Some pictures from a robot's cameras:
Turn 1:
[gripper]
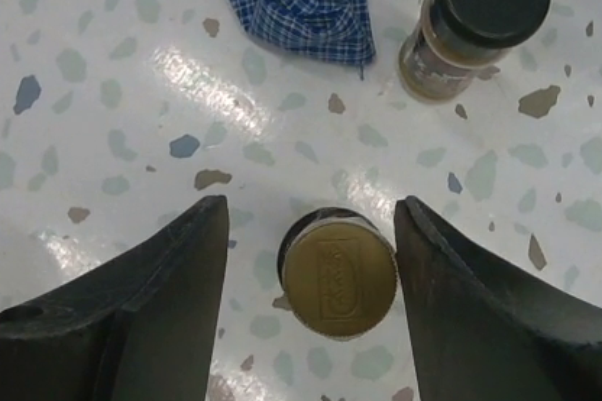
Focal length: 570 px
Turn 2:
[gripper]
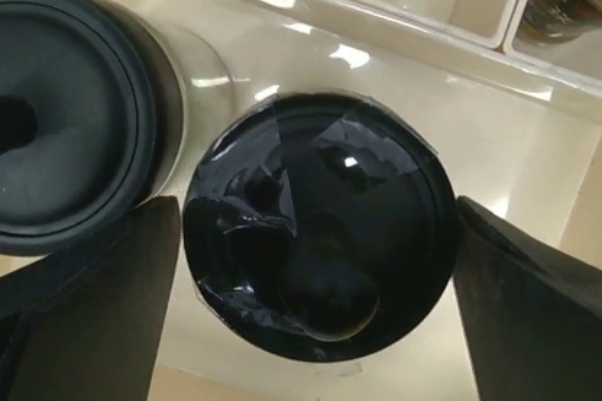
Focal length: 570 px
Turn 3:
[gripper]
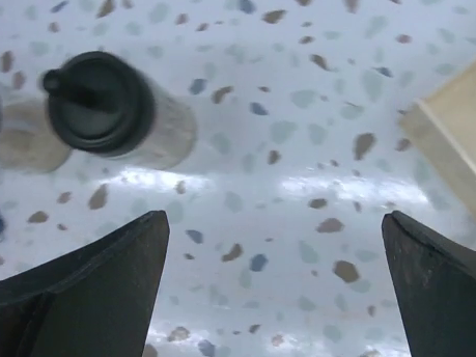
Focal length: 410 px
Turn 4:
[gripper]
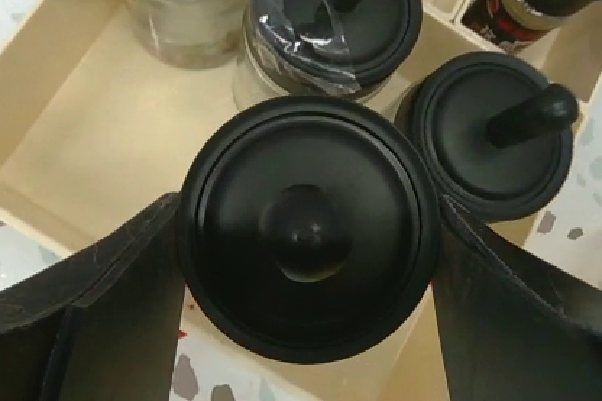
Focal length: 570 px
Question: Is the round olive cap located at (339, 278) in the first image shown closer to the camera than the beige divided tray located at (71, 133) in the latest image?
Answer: Yes

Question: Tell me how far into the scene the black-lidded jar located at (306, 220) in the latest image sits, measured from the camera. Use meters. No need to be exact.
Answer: 0.12 metres

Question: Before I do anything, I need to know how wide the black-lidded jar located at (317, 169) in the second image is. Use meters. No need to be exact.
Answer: 0.06 metres

